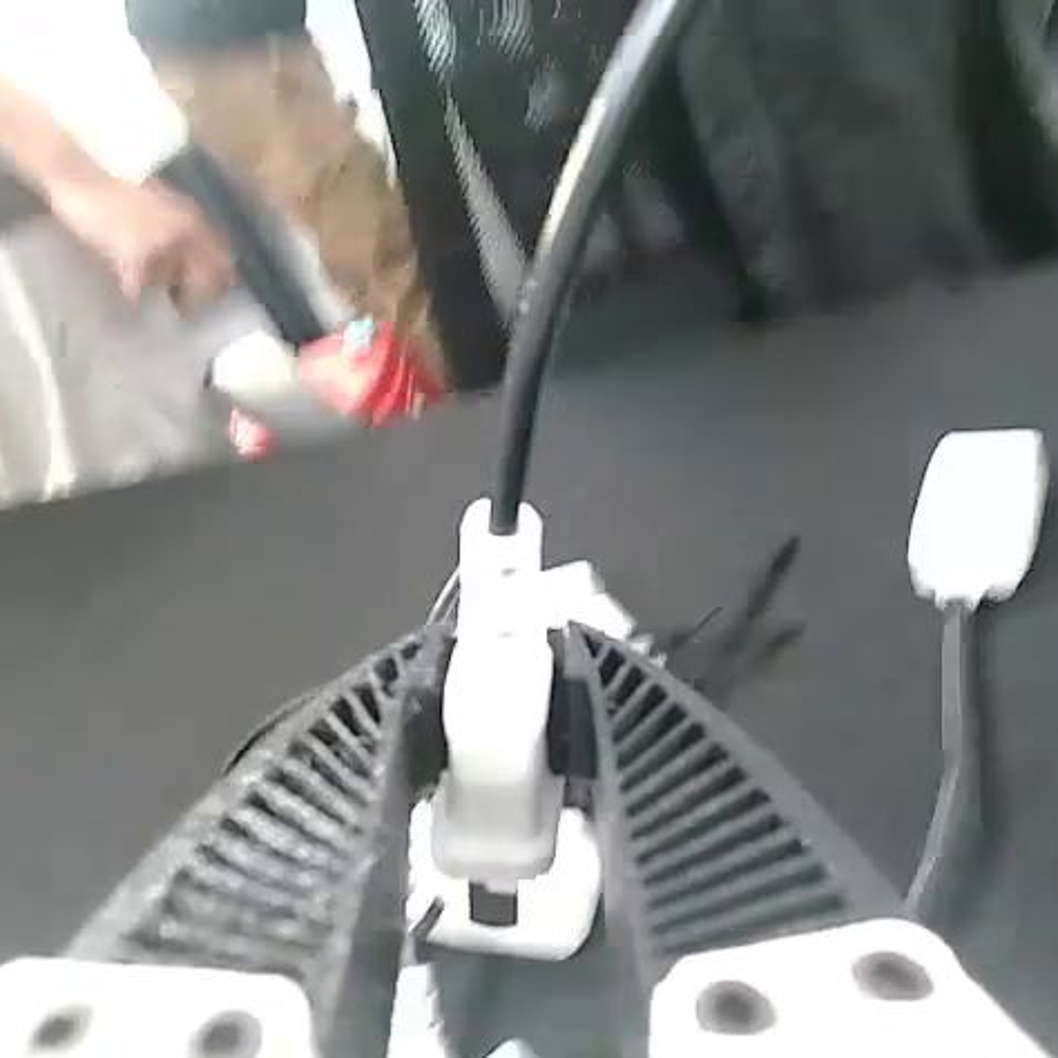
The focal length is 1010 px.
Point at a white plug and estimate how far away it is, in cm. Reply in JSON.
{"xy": [985, 478], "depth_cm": 31.3}
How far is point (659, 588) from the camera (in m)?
0.360
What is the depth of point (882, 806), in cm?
25.6
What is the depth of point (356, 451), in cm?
56.5
